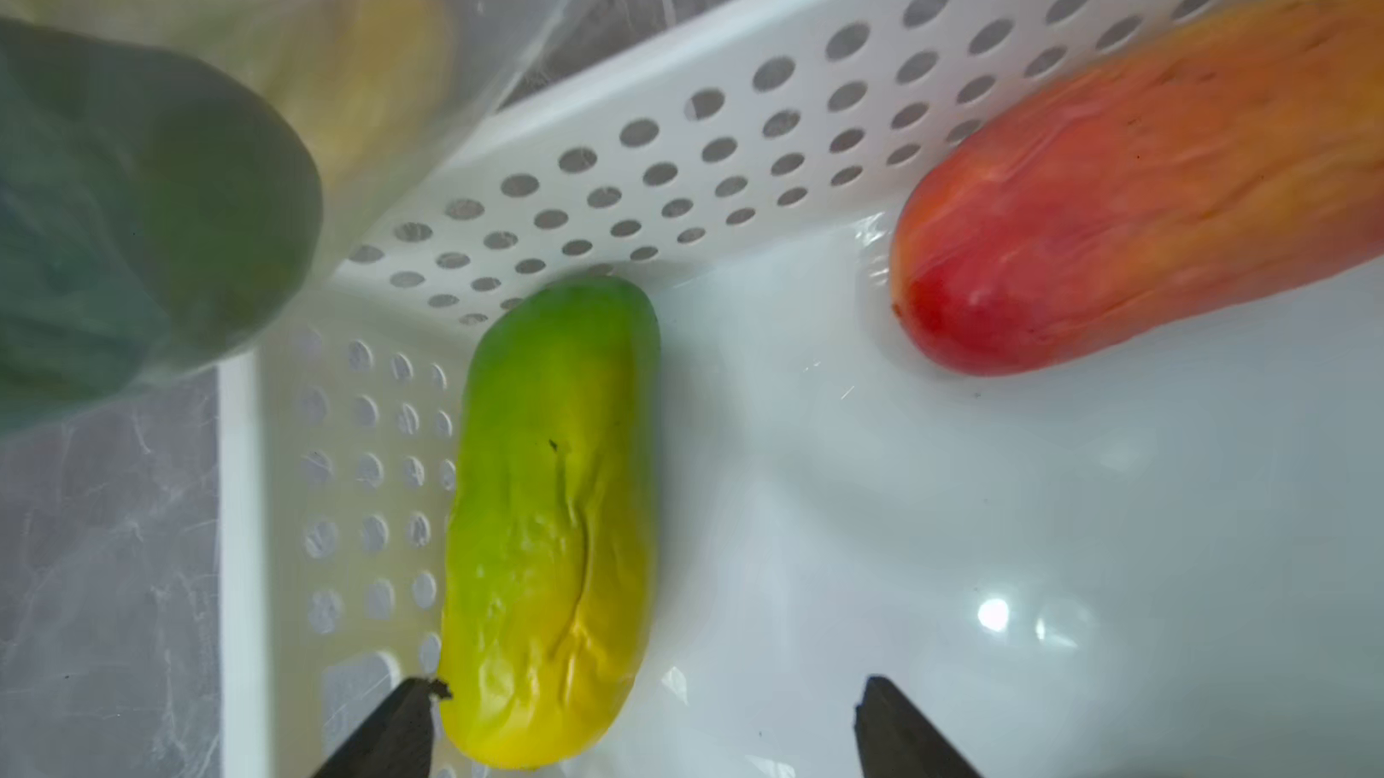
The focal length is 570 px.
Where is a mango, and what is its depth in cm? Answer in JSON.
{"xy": [1252, 152], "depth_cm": 10.7}
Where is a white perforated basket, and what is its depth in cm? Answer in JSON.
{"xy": [1150, 551], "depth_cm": 13.9}
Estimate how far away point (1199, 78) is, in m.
0.112
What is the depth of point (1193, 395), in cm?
14.2
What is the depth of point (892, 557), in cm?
15.6
